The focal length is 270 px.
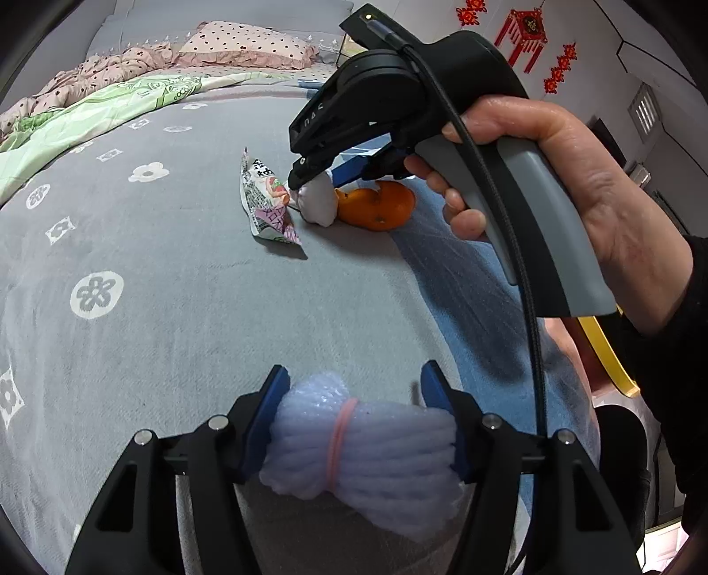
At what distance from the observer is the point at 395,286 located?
0.185m

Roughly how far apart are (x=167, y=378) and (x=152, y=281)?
6.8cm

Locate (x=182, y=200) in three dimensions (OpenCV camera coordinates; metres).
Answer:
(-0.149, -0.088, 0.191)

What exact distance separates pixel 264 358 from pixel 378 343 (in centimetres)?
6.4

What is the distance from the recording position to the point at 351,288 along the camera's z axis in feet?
0.573

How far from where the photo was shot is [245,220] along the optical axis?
19.3cm

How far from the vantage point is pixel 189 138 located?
0.259m

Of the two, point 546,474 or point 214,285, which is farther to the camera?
point 214,285

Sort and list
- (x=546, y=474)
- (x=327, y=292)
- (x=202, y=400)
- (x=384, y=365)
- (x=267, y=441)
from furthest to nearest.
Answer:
(x=327, y=292)
(x=384, y=365)
(x=202, y=400)
(x=267, y=441)
(x=546, y=474)

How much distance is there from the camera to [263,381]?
121 mm

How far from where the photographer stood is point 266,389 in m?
0.094

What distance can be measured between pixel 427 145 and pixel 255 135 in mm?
272

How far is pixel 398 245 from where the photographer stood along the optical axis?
0.213 meters

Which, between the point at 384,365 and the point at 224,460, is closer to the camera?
the point at 224,460

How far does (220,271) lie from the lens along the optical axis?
15.6 centimetres

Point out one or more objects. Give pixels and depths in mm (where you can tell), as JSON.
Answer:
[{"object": "peel", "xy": [380, 206], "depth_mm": 196}, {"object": "foam net", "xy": [362, 455]}]

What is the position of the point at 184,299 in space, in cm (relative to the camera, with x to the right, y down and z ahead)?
(-9.7, -0.1, 13.5)

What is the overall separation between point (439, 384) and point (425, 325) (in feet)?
0.243
